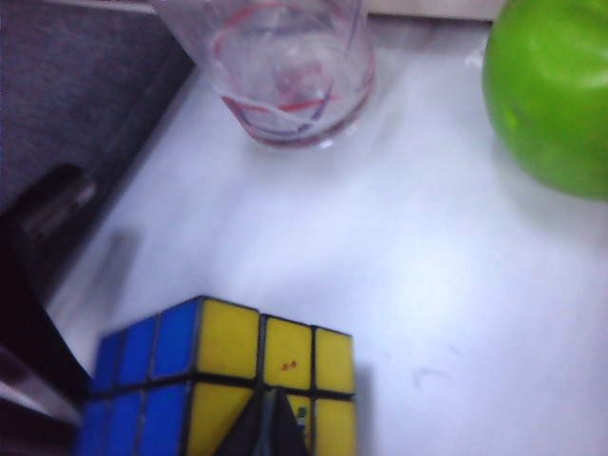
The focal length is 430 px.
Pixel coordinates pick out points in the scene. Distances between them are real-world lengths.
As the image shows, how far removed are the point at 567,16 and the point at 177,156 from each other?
0.183 metres

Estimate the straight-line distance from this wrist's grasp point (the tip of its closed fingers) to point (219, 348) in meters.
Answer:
0.019

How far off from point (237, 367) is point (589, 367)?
4.29 inches

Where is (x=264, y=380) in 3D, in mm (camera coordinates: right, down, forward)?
(-12, 40, 112)

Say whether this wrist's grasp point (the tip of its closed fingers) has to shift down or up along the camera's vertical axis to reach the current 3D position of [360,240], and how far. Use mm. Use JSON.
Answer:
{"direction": "up", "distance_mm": 31}

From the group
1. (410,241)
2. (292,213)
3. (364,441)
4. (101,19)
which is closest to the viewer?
(364,441)

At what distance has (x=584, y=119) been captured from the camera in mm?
118

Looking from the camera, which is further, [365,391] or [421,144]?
[421,144]

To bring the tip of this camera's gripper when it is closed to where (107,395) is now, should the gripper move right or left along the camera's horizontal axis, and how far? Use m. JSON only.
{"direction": "left", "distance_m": 0.048}

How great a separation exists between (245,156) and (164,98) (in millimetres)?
69

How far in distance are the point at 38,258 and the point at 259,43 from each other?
0.150 metres

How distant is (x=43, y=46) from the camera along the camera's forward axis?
0.283 m

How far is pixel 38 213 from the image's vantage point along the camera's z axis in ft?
0.539

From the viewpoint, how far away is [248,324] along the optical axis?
11.6cm

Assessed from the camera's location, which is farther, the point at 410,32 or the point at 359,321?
the point at 410,32

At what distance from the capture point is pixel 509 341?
14.5 cm

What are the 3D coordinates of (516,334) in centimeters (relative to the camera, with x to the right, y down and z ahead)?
(6.9, 3.6, 14.5)

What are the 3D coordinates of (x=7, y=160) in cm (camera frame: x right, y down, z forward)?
(-16.9, -3.7, 24.2)

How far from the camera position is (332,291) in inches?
6.78

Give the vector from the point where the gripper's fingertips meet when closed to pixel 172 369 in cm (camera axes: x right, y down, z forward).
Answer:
(-2.5, -0.2, 1.1)

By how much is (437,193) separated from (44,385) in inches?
5.92

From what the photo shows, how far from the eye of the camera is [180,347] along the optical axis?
10.8cm

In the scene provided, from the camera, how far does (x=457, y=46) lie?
0.205 metres

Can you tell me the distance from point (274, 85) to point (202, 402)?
0.125 meters

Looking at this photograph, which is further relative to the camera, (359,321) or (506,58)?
(359,321)

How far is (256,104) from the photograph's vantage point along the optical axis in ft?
0.616

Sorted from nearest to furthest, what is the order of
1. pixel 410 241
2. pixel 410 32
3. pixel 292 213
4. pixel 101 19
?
pixel 410 241, pixel 292 213, pixel 410 32, pixel 101 19
